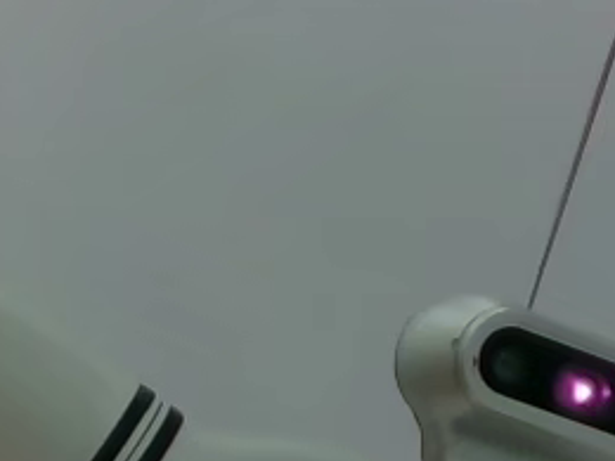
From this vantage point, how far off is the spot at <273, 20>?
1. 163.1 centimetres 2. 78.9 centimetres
2. 78.9 centimetres
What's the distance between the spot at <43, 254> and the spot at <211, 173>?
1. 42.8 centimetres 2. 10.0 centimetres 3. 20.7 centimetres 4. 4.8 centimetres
2. 10.0 centimetres
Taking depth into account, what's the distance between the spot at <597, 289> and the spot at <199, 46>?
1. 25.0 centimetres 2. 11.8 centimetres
1. 25.0 centimetres
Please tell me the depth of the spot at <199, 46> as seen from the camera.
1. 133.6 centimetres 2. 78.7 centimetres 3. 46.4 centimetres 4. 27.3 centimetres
2. 78.7 centimetres
